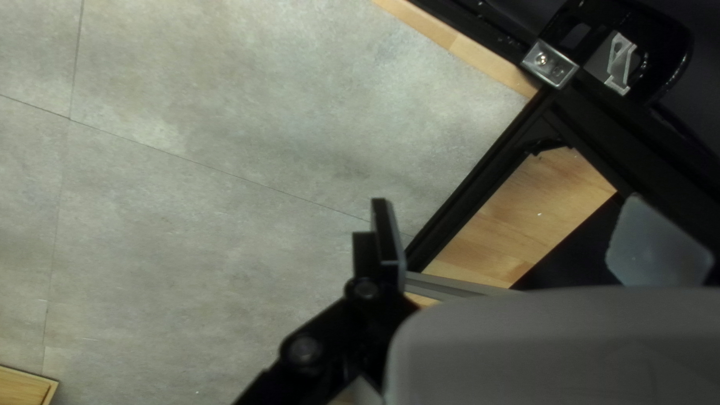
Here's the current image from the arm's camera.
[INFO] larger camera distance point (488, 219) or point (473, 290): point (488, 219)
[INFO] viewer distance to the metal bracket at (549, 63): 29.3 cm
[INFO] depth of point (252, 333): 48.2 cm
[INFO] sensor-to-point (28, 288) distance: 40.1 cm
